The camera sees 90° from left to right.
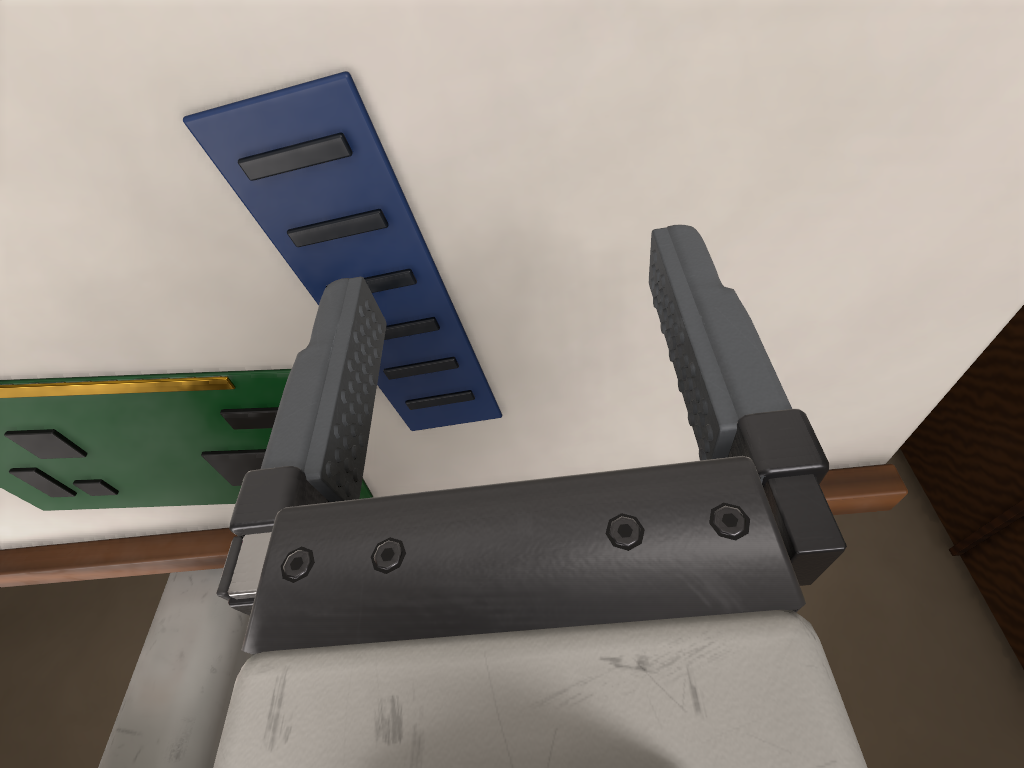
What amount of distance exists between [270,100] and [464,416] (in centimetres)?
19.0

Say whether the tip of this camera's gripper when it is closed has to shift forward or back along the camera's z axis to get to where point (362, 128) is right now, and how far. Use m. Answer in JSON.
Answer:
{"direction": "forward", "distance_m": 0.043}

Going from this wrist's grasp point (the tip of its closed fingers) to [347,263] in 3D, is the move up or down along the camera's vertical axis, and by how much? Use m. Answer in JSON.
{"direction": "up", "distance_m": 0.025}

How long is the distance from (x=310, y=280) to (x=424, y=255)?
53 millimetres

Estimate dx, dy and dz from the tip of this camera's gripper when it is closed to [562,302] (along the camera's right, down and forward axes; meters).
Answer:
(0.025, -0.012, 0.113)

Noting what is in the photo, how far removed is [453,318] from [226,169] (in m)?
0.11

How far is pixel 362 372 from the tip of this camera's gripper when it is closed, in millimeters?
42

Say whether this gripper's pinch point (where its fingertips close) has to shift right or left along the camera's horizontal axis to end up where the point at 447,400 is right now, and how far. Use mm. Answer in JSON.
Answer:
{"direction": "left", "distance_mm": 36}

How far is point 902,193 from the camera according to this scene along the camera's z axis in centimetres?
20.0

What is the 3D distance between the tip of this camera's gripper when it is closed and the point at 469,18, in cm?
8.4

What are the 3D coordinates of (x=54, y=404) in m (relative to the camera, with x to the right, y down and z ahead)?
(-0.259, 0.012, 0.290)

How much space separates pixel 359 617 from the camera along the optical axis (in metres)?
0.06

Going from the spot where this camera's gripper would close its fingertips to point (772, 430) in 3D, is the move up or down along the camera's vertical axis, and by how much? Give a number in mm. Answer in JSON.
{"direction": "down", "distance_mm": 34}

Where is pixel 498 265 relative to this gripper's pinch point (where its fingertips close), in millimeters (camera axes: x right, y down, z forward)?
(-5, -25, 95)

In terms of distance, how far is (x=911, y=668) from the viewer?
1.33 metres

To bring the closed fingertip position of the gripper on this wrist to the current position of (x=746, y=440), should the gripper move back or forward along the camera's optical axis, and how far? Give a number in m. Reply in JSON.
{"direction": "back", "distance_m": 0.047}

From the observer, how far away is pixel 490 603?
0.206 ft

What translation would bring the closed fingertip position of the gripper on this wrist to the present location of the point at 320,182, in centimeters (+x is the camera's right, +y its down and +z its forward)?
(-6.9, -4.7, 5.9)

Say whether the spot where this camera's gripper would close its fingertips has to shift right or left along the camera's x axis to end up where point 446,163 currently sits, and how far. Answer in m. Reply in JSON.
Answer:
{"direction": "left", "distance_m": 0.023}

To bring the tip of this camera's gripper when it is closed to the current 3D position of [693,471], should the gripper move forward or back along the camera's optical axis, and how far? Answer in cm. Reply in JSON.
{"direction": "back", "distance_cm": 5.9}
